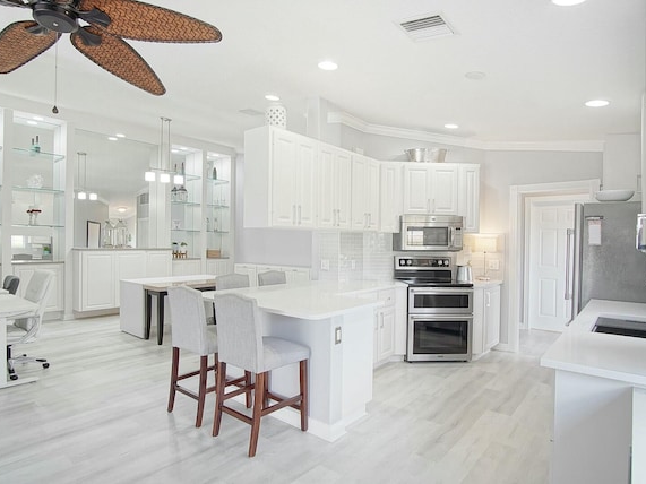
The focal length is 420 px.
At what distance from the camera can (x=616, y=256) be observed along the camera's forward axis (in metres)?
3.58

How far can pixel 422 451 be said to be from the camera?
269 cm

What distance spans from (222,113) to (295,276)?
2406mm

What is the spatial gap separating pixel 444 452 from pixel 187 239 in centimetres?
647

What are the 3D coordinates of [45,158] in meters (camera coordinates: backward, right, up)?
(-6.40, -4.28, 1.28)

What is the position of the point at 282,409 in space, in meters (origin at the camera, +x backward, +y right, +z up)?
(-3.08, -0.30, -1.23)

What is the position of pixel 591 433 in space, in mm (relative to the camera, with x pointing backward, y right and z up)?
(-1754, 1084, -777)

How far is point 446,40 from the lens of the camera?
295 cm

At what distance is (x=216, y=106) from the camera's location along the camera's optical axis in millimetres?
4929

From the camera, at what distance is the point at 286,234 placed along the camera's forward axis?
21.8 feet

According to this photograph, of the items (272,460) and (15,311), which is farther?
(15,311)

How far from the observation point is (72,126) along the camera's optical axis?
6220mm

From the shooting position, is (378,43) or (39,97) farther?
(39,97)

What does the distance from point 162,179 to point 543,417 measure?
5.83m

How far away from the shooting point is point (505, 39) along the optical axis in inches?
114

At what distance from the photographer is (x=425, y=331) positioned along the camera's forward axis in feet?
15.2

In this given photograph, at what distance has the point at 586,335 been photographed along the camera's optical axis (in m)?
2.28

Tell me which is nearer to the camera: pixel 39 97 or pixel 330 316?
pixel 330 316

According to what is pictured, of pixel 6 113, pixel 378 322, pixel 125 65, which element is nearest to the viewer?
pixel 125 65

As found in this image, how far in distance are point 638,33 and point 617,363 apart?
2.22m

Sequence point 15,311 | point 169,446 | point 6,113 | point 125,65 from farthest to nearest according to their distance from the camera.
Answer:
point 6,113 → point 15,311 → point 169,446 → point 125,65

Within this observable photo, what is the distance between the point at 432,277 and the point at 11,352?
4714mm

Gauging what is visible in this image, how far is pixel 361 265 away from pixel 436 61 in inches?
88.6
